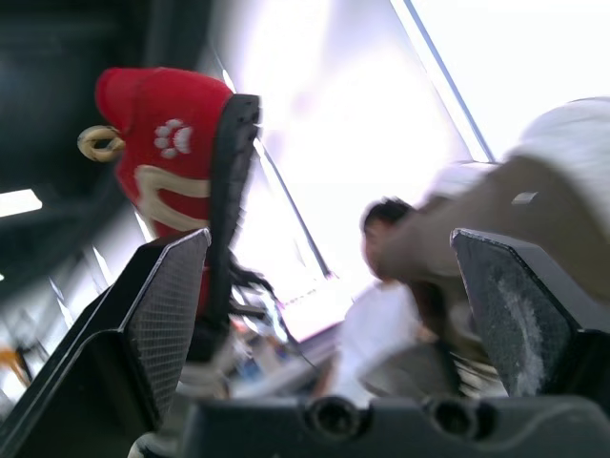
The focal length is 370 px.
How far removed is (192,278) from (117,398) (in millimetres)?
36

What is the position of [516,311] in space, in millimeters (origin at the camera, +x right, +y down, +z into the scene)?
(43, 17, 74)

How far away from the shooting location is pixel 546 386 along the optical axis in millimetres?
64

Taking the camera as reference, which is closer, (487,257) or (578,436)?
(578,436)

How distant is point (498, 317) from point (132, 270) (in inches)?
3.12

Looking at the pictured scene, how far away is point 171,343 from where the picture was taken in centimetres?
7.7

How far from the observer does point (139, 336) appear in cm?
6.4

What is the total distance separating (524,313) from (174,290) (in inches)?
2.84

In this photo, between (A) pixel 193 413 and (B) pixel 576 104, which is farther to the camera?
(B) pixel 576 104

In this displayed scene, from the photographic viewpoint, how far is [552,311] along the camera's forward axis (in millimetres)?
63

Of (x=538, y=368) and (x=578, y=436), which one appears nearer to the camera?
(x=578, y=436)

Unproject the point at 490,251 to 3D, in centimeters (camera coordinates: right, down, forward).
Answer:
(4.4, 0.6, 8.7)

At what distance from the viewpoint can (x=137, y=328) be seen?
0.209 feet

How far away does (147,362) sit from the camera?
67mm

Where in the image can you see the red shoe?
(163, 143)

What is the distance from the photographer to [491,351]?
0.09 metres

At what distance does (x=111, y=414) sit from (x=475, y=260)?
89 mm

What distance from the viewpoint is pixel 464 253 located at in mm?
104
